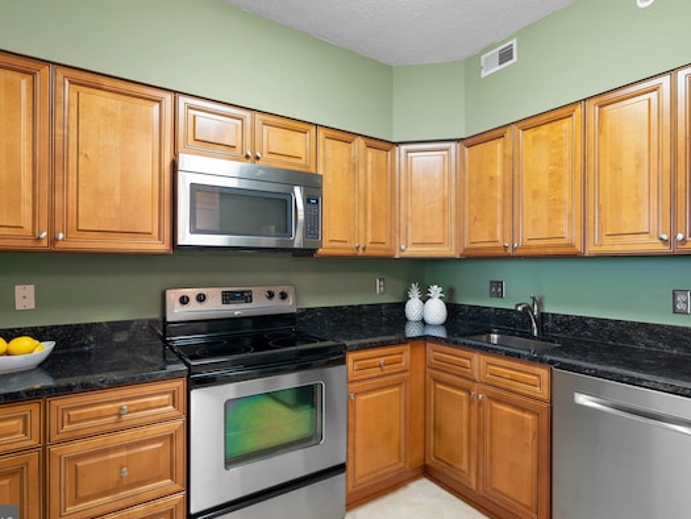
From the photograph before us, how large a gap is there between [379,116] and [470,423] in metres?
1.98

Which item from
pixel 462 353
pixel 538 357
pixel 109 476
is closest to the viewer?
pixel 109 476

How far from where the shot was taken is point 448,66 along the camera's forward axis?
2.85m

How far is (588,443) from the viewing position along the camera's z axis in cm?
174

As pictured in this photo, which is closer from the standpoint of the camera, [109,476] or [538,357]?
[109,476]

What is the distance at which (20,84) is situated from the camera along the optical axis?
168 centimetres

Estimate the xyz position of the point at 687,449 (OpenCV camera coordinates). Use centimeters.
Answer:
(119, 66, 146)

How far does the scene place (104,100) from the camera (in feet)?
6.08

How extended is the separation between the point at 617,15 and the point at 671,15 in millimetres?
254

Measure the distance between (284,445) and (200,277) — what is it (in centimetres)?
104

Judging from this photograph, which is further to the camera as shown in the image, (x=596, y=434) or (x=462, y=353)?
(x=462, y=353)

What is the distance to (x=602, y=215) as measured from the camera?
6.60ft

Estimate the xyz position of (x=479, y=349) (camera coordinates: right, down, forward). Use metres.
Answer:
(0.71, 0.48, 2.21)

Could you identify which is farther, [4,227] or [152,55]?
[152,55]

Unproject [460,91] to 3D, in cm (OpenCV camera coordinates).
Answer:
(78, -114, 281)

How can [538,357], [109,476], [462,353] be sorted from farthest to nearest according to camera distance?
[462,353], [538,357], [109,476]

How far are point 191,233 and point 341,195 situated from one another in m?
0.96

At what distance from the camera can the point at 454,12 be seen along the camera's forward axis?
230 centimetres

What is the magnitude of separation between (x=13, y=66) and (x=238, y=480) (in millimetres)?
1945

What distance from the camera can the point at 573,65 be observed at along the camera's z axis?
2.18 metres

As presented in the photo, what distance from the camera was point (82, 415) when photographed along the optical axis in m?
1.54

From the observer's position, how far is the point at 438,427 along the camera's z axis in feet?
8.15

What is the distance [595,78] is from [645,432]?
5.39 ft
